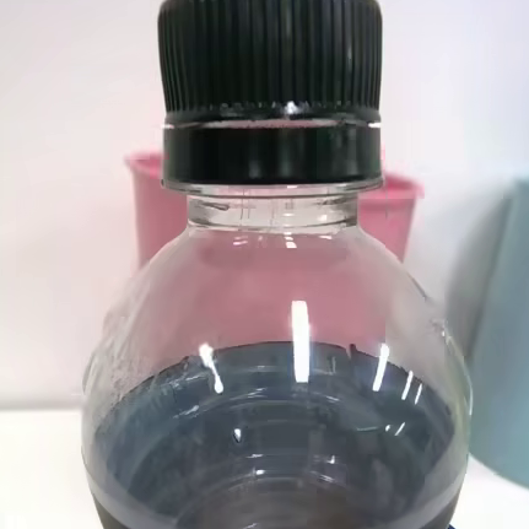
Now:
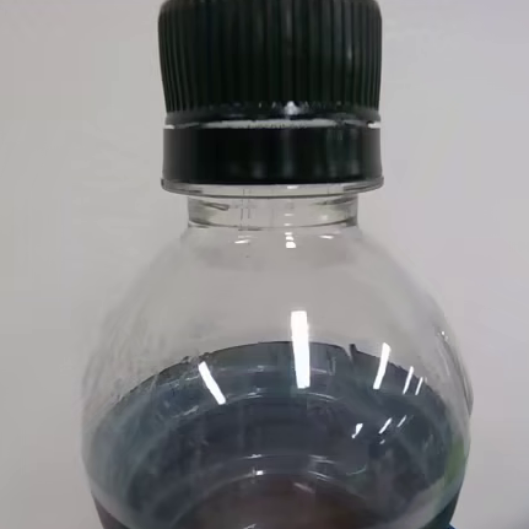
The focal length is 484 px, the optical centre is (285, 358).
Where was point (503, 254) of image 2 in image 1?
out of view
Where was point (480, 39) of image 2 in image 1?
out of view
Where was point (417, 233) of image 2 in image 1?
out of view
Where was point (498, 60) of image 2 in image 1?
out of view
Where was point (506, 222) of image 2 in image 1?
out of view
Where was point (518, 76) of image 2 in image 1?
out of view
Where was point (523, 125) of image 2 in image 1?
out of view
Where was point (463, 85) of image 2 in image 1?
out of view
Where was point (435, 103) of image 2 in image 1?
out of view
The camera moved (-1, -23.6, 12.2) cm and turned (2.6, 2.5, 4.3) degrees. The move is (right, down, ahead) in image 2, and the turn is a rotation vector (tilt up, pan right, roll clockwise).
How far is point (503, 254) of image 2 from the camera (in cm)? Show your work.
Same point in image 1: out of view, so can't triangulate
Depth ≈ 21.5 cm
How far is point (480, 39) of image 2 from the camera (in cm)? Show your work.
Same point in image 1: out of view, so can't triangulate
Depth ≈ 17.8 cm
